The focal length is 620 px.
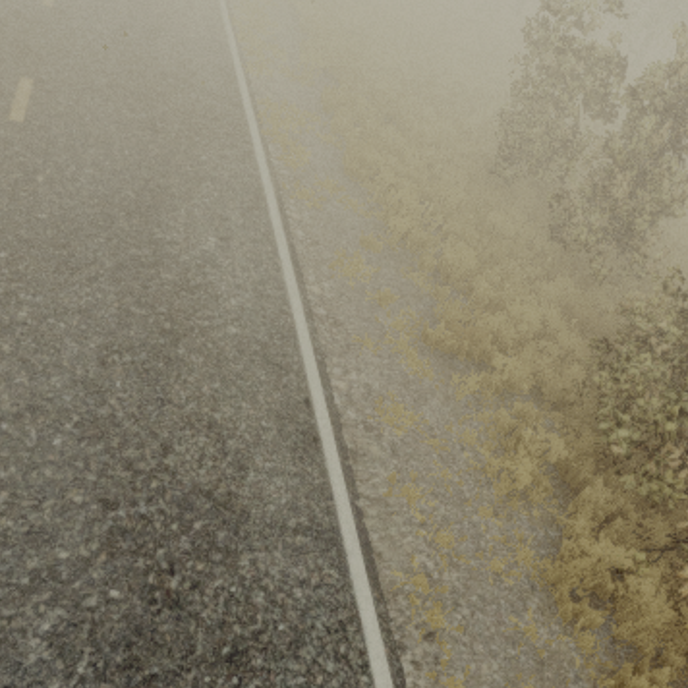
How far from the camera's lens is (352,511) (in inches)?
251

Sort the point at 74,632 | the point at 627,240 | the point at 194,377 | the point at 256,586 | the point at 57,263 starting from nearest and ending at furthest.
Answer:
the point at 74,632 < the point at 256,586 < the point at 194,377 < the point at 57,263 < the point at 627,240

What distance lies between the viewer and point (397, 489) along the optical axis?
6927mm

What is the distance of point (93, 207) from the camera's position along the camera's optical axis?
29.6 ft

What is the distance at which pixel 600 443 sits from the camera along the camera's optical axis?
7.62 m

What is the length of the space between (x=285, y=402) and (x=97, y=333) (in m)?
2.14

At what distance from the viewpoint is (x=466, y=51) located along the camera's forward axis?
22.5 meters

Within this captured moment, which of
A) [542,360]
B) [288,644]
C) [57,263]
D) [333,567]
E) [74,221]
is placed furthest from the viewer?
[542,360]

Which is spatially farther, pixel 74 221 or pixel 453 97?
pixel 453 97

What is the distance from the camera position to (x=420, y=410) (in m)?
8.08

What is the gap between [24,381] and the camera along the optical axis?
21.2 ft

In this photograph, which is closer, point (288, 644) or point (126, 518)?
point (288, 644)

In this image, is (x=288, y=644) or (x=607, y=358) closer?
(x=288, y=644)

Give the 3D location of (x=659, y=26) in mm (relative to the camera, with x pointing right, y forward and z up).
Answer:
(13234, 25945, 13096)

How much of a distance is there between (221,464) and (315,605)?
1739 mm

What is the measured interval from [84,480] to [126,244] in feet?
12.5

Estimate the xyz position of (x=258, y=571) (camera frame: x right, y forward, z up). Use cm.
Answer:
(-76, 552, -207)

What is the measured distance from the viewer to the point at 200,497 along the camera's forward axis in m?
5.95

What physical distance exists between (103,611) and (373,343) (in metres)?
5.08

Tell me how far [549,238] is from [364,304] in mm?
5570

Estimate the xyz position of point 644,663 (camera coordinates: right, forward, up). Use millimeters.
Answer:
(3087, 5702, -3291)

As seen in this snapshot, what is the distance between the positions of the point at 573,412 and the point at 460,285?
3056 millimetres

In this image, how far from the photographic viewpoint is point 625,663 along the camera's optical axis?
18.0 feet
